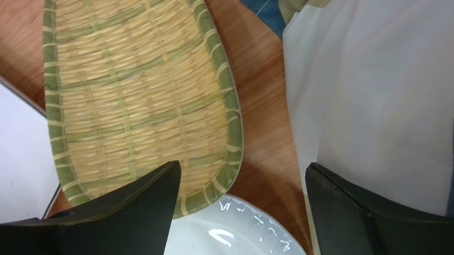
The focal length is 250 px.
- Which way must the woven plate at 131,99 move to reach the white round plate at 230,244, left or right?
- Right
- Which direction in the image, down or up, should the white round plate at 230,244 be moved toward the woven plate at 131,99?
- Up
